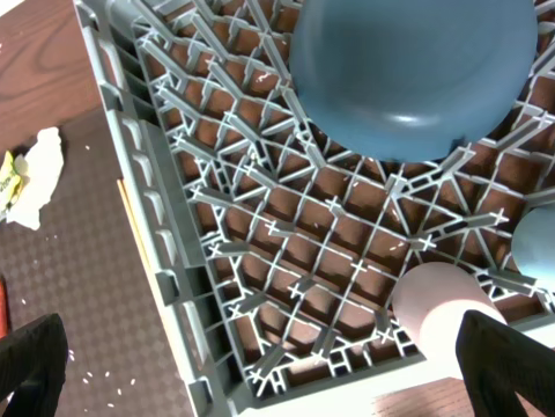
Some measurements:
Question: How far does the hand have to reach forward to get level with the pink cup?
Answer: about 6.1 in

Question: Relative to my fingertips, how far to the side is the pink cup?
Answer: right by 5.0 in

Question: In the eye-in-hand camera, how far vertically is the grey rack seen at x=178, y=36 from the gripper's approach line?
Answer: up by 2.8 in

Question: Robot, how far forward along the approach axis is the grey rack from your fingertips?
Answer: about 15.9 in

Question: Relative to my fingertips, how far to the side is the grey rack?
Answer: left by 4.1 in

